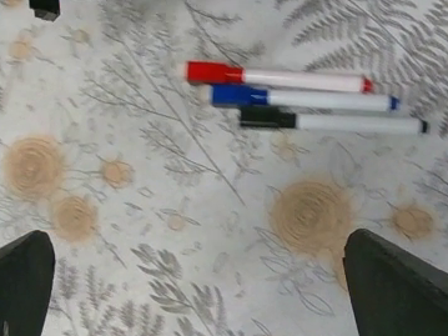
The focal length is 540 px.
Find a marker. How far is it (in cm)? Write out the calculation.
Location: (267, 119)
Opposite edges: (239, 117), (428, 124)
Span in the image = sqrt((428 - 239)^2 + (124 - 117)^2) = 189 px
True span: about 10.3 cm
Depth = focal length * true span / span in the image = 540 * 10.3 / 189 = 29.4 cm
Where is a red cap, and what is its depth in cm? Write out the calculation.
Location: (212, 73)
Opposite edges: (185, 72), (242, 72)
Span in the image = 242 - 185 = 57 px
True span: about 3.3 cm
Depth = focal length * true span / span in the image = 540 * 3.3 / 57 = 31.3 cm
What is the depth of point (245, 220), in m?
0.313
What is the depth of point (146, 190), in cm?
32.5
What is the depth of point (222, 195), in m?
0.317
